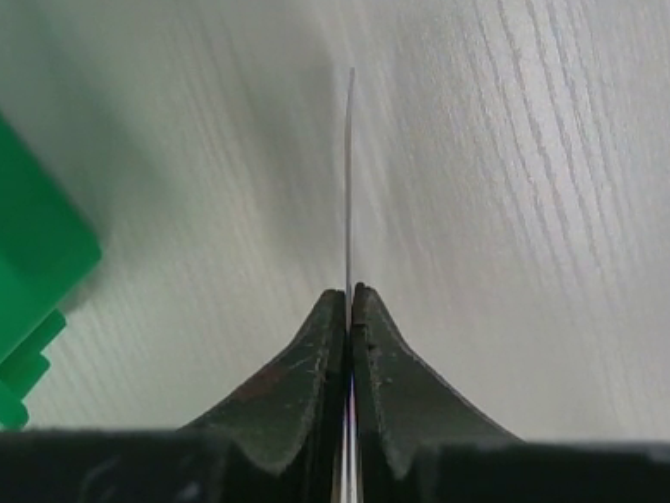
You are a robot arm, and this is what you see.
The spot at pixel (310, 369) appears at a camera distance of 4 in.
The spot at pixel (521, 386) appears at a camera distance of 8 in.
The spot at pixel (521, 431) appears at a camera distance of 8 in.
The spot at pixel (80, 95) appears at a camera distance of 7 in.
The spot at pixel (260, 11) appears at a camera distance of 7 in.
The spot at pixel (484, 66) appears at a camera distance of 7 in.
